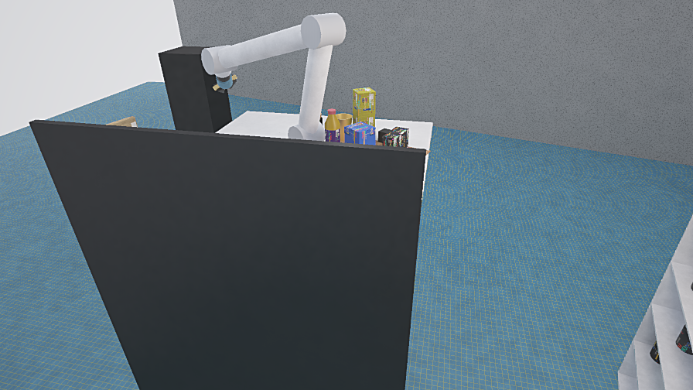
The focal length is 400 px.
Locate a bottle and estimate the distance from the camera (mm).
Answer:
[332, 127], 1507 mm

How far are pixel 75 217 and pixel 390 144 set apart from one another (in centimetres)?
103.3

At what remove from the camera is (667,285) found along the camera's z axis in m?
1.508

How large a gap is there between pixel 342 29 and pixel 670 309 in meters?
1.592

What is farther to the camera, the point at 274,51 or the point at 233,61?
the point at 233,61

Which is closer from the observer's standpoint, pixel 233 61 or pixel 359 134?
pixel 359 134

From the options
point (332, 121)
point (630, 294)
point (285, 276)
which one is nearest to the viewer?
point (285, 276)

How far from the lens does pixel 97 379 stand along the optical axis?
1.780 metres

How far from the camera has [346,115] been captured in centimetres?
170.7

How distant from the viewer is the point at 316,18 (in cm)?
110.9

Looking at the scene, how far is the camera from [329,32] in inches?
44.35

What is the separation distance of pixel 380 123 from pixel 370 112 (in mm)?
275

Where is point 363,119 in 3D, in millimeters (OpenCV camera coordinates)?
(70, -304, 1624)

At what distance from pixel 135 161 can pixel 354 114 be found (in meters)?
0.902

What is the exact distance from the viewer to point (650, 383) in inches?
58.74

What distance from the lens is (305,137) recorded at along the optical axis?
134.5cm

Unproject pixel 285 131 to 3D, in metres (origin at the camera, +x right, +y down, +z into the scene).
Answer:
(-0.276, -0.287, 1.812)

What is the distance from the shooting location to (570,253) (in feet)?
8.249

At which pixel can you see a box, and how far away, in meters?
(397, 138), 1.500 meters
